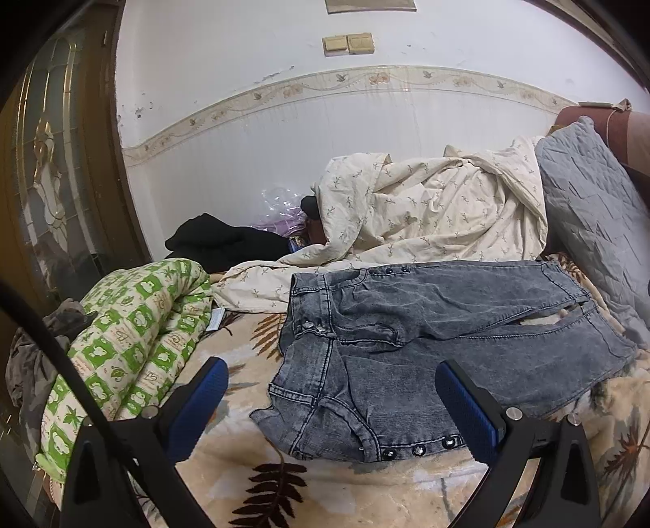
Which one is closer to the lens, the point at 539,349 or the point at 347,417, in this image?
=> the point at 347,417
Does the point at 179,431 appear closer to the camera than the point at 417,392 in this picture? Answer yes or no.
=> yes
Camera-wise, the point at 463,279 or the point at 278,379, which is closer?
=> the point at 278,379
Estimate the distance between the camera and the point at 154,242.
=> approximately 0.970 m
Let me check the distance from the point at 417,392 to the point at 539,349.
=> approximately 0.224 m
How far off is the point at 278,379 from the point at 179,431?
=> approximately 0.238 m
